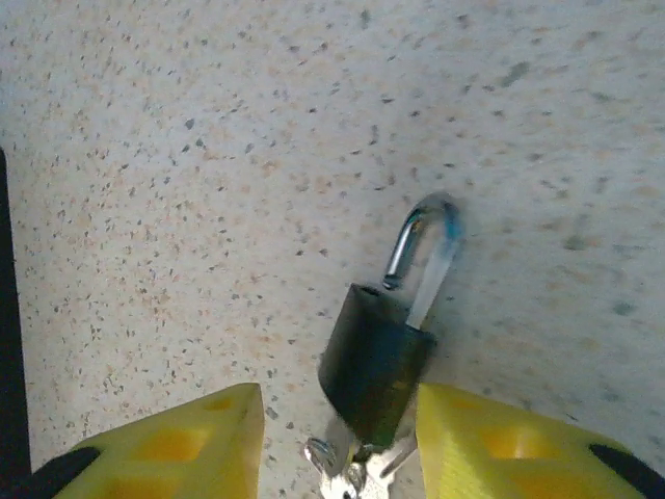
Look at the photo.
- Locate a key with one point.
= 348,471
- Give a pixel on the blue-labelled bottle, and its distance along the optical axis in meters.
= not visible
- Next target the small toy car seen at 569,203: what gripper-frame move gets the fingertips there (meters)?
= not in the image
